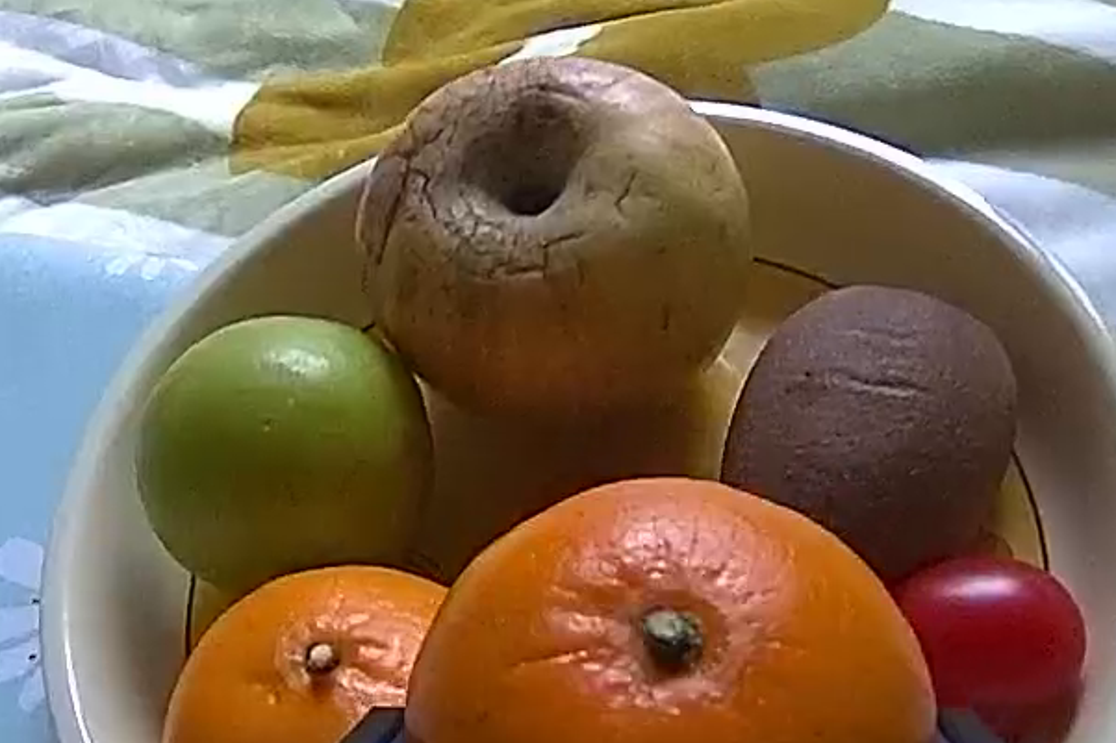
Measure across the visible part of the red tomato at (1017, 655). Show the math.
True size ≈ 3.5 cm
Opposite edges: (900, 584), (1082, 694)
Size in the image = √((1082 − 900)² + (694 − 584)²) = 213 px
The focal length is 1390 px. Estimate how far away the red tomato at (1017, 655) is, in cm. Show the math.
Distance from the camera = focal length × true size ÷ size in the image = 1390 × 3.5 ÷ 213 = 22.8 cm
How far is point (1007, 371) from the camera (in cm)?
24.6
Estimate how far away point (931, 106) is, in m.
0.584
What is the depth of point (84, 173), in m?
0.625
